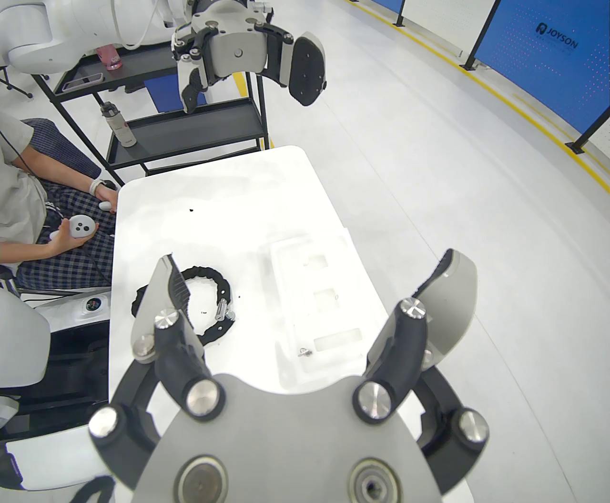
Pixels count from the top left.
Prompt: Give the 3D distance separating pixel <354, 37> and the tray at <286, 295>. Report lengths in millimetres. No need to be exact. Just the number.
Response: 3722

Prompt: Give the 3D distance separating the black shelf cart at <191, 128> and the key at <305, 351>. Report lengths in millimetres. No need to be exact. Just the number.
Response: 1196

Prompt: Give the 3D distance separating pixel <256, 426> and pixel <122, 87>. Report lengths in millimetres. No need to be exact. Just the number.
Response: 3008

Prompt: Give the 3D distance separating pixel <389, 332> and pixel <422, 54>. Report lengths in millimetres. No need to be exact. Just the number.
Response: 3757

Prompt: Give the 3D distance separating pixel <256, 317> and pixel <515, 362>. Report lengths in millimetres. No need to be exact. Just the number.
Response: 1281

